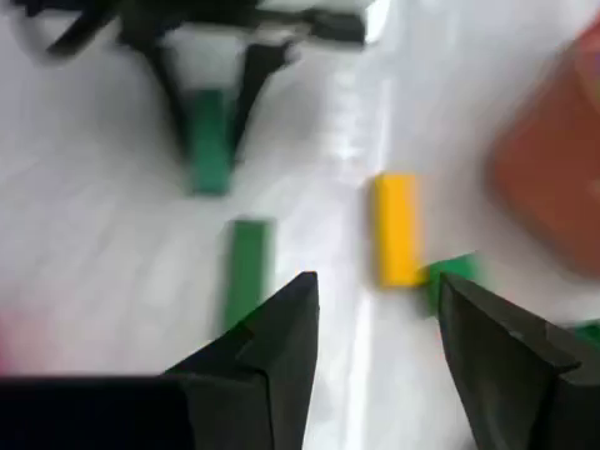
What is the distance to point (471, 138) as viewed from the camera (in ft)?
1.03

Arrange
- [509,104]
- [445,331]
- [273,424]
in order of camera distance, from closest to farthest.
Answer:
[273,424]
[445,331]
[509,104]

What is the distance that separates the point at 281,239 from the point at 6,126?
177 millimetres

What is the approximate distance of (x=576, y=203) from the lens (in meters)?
0.23

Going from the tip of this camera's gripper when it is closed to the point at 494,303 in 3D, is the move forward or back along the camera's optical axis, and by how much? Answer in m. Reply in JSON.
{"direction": "back", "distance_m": 0.026}

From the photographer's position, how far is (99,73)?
27.8 centimetres

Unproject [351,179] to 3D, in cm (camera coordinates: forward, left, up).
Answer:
(28.4, -3.7, 3.2)

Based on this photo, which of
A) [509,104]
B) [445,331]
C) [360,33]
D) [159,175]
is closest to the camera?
[445,331]

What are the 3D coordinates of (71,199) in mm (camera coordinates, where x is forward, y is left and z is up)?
(248, 133, 15)

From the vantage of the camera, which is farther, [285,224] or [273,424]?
[285,224]

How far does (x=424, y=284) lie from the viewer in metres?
0.26

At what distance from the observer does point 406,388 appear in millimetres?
244

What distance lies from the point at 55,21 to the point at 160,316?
0.21 m

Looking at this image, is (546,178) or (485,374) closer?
(485,374)

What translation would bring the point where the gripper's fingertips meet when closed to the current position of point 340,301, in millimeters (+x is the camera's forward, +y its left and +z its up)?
(147, -6, -30)

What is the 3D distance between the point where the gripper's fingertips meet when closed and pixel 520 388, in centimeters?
4.8

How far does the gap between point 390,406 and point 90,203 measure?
215 millimetres

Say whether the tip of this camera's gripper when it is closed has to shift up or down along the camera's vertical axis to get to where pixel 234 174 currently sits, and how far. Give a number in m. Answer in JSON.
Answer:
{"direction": "up", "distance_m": 0.051}

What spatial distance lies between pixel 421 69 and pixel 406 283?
0.19 metres

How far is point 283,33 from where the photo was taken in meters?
0.23

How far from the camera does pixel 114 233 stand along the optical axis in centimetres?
24.6

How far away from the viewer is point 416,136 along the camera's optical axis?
30.6cm

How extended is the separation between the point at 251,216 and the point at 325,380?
10.9 cm

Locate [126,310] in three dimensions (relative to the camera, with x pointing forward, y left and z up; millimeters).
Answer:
(233, 95, -47)

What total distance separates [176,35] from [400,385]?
28.3cm

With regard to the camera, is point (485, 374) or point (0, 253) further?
point (0, 253)

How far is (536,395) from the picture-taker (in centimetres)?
6.0
